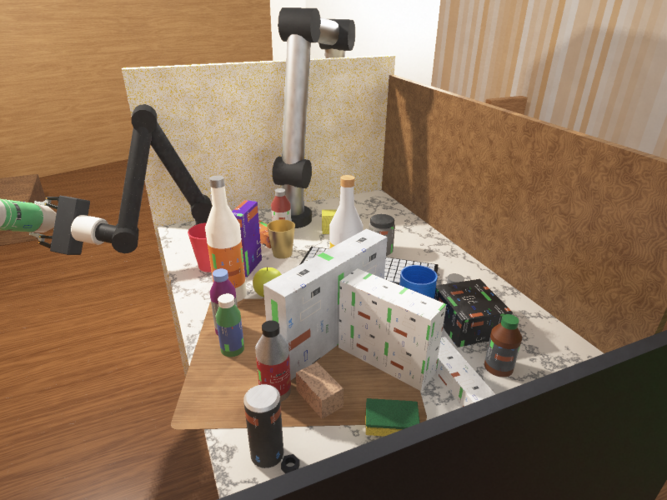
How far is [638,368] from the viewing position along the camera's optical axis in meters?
0.610

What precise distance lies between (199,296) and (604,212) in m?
0.900

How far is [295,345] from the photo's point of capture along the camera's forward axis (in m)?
0.855

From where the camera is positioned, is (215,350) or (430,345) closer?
(430,345)

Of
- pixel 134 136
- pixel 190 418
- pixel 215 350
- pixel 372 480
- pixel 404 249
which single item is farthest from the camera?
pixel 404 249

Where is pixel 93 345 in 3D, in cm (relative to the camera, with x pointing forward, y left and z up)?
(190.7, 99.0, -39.4)

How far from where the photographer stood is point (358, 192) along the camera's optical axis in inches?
66.42

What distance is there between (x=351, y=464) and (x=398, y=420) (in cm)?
33.9

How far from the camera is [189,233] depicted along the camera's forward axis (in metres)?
1.191

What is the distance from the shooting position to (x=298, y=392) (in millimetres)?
854

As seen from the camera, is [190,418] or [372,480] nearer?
[372,480]

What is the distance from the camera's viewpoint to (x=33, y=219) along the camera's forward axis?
117.5 cm

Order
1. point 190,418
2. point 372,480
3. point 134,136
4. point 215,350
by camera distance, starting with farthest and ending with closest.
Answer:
point 134,136 > point 215,350 > point 190,418 > point 372,480

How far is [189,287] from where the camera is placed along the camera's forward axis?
115.3 cm

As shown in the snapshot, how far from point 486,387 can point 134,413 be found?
1283 mm

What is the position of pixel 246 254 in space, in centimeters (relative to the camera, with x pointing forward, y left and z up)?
(117.0, 22.1, -1.2)

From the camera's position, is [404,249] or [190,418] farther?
[404,249]

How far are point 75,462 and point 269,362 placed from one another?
3.491 ft

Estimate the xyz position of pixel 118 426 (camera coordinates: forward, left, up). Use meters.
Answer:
(1.559, 0.725, -0.596)

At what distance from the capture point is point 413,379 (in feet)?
2.828

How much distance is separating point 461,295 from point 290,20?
2.804 ft

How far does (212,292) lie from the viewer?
94.5 cm

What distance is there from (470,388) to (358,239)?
0.359m
